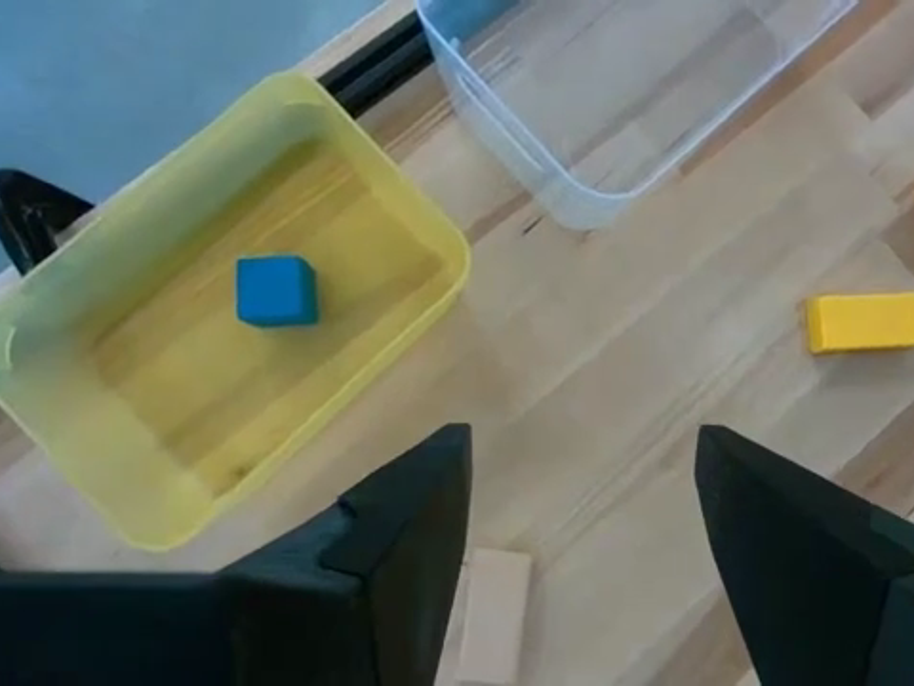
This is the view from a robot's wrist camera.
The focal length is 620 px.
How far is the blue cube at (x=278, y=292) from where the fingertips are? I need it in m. About 0.229 m from the blue cube at (x=278, y=292).
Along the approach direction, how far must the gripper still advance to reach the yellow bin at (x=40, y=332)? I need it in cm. Around 16.7 cm forward.
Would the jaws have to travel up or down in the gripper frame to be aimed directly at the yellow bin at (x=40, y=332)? It's down in the gripper's frame.
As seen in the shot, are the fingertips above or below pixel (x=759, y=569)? In the shot, the fingertips are above pixel (x=759, y=569).
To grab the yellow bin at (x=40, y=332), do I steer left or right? Pretty sure it's left.
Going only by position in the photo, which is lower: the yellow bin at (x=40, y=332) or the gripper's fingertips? In the photo, the gripper's fingertips appear lower than the yellow bin at (x=40, y=332).
